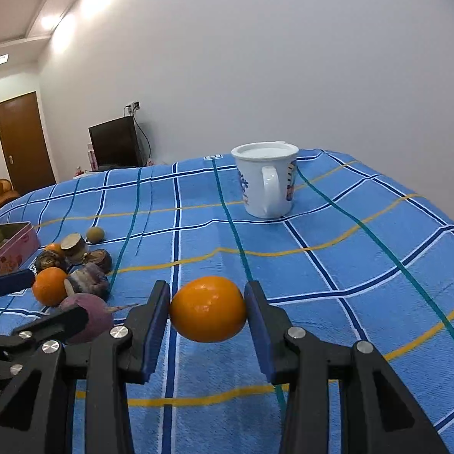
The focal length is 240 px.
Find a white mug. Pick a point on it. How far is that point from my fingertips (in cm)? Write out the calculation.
Where the fingertips would meet: at (207, 291), depth: about 12.9 cm
White mug: at (266, 184), depth: about 28.0 cm
Forward = object depth - fingertip depth = 28.0 - 12.9 = 15.1 cm
Right of the fingertips: about 7.4 cm
Down from the fingertips: about -8.7 cm
Distance = sqrt(forward^2 + right^2 + down^2) = sqrt(15.1^2 + 7.4^2 + (-8.7)^2) = 18.9 cm
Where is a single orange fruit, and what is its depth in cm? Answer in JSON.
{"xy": [207, 309], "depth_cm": 10.3}
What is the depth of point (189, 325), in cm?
10.3
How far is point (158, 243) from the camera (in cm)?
30.7
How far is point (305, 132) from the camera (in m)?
1.096
